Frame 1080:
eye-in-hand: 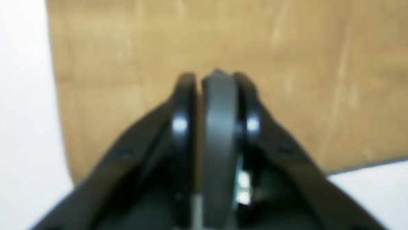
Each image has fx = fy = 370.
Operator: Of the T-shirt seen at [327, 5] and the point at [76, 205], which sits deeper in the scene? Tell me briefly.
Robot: The T-shirt seen at [327, 5] is the farther one.
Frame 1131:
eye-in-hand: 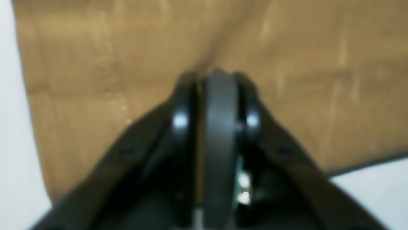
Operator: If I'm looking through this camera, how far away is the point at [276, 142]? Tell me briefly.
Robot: I'd estimate 9.2 centimeters.
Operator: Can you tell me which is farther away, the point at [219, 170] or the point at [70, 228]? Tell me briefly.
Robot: Probably the point at [219, 170].
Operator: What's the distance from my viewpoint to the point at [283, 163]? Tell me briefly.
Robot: I'd say 8.2 centimeters.
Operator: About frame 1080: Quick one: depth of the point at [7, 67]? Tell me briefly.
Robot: Depth: 12.8 centimeters.
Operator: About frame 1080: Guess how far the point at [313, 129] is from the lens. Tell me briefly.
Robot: It's about 14.1 centimeters away.
